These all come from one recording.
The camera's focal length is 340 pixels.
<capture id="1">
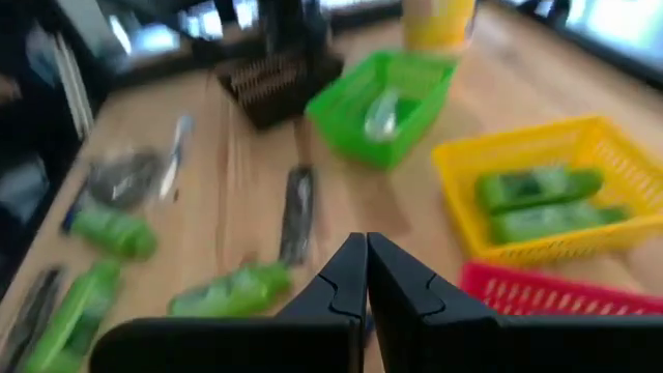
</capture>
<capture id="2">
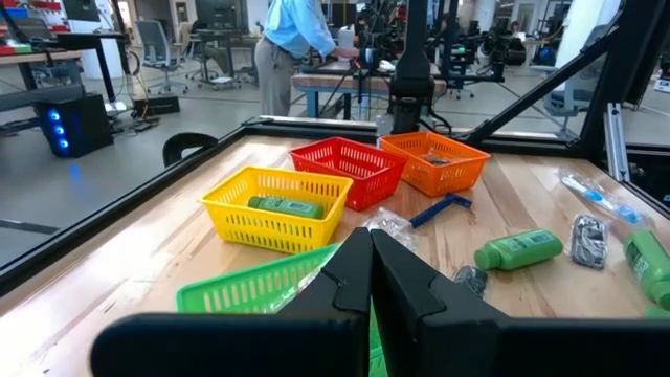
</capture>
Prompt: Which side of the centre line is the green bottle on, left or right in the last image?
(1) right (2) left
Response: 1

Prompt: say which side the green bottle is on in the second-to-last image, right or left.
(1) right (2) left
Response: 2

